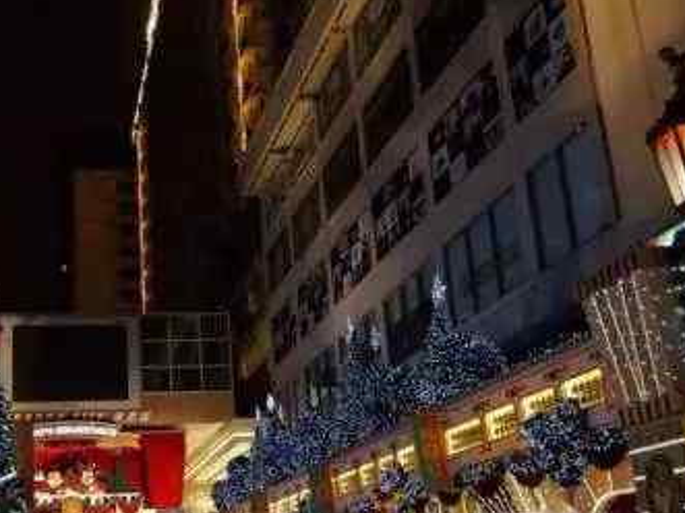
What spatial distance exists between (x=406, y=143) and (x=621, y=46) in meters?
12.1

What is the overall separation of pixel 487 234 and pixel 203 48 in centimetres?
4380

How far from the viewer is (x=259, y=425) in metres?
38.2

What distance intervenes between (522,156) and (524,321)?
317 cm

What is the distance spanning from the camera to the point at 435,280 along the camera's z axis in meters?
25.0

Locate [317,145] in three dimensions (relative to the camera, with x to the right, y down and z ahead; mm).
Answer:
(-860, -3808, 39421)

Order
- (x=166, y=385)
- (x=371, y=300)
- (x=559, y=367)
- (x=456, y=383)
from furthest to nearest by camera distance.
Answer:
(x=166, y=385)
(x=371, y=300)
(x=456, y=383)
(x=559, y=367)

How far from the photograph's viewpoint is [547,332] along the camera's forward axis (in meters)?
21.4

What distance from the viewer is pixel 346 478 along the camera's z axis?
2802 centimetres

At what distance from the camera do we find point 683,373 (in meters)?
7.84

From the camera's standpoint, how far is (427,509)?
23.2 meters

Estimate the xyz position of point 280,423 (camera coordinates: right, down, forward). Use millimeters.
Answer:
(-1916, 5121, 35275)

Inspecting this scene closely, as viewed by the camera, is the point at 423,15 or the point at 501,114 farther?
the point at 423,15

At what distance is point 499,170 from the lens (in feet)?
76.6

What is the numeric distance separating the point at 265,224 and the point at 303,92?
1110 centimetres

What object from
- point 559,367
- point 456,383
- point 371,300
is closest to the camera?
point 559,367

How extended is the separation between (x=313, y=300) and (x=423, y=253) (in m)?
12.8

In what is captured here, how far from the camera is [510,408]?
18473 mm

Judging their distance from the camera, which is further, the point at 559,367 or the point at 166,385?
the point at 166,385

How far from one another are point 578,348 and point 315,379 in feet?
80.6

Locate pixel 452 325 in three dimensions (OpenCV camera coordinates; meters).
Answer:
(2.42, 1.54, 25.95)

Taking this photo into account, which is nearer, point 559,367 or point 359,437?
point 559,367

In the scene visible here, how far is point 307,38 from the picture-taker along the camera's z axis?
3734cm
